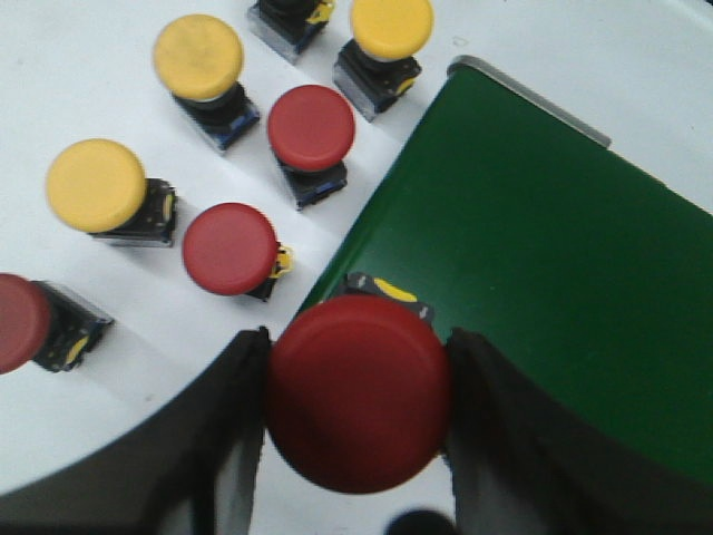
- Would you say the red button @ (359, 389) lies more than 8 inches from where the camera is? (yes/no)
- No
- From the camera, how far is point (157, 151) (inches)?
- 11.8 inches.
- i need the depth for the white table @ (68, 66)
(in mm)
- About 303 millimeters.
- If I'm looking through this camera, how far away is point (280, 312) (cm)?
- That's 29.2 centimeters.
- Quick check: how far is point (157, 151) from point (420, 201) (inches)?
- Just about 6.1 inches.
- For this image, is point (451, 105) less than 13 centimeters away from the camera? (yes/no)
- No
